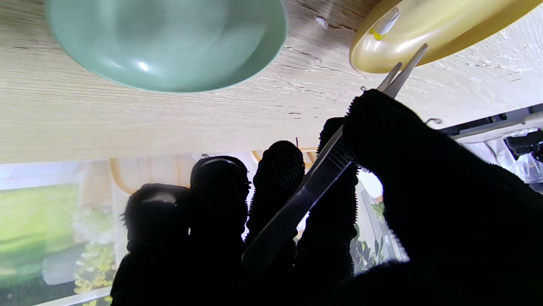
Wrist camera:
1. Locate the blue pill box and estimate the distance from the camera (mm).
I don't see a blue pill box.
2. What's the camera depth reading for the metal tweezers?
90 mm.
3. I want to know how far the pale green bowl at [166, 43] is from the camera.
124 mm.
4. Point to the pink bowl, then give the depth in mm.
There isn't a pink bowl in this view.
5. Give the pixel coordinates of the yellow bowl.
[420, 34]
